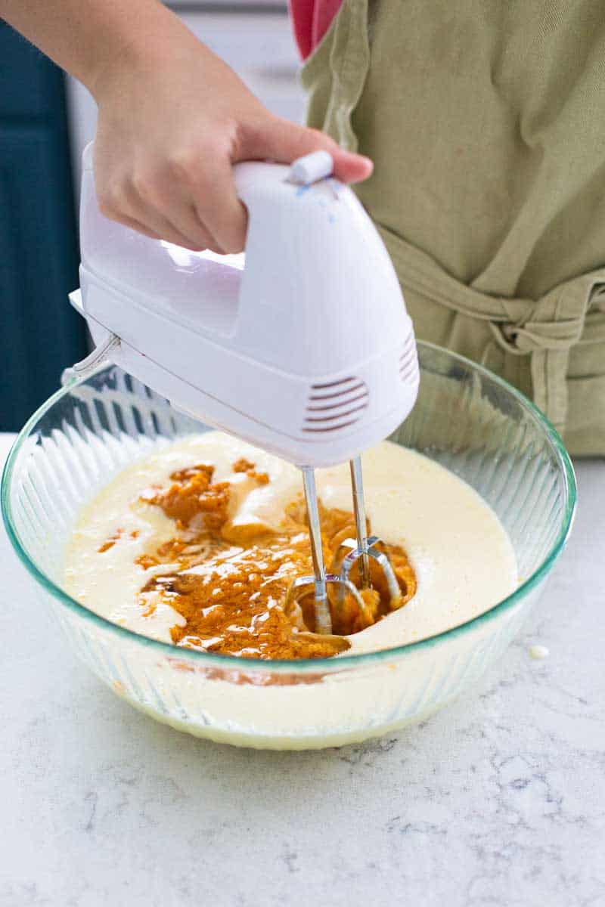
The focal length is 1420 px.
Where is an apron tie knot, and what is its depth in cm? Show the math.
Location: (537, 335)
Edges: (494, 336), (581, 331)
Apparent size = sqrt((581 - 494)^2 + (336 - 331)^2) = 87 px
Real size ≈ 5.2 cm
Distance = focal length * real size / apparent size = 1420 * 5.2 / 87 = 84.9 cm
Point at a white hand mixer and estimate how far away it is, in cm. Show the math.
Location: (268, 334)
Edges: (90, 145), (398, 595)
Apparent size = sqrt((398 - 90)^2 + (595 - 145)^2) = 545 px
Real size ≈ 23.5 cm
Distance = focal length * real size / apparent size = 1420 * 23.5 / 545 = 61.2 cm
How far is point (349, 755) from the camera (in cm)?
69.6
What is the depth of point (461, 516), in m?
0.795
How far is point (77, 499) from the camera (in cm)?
80.6
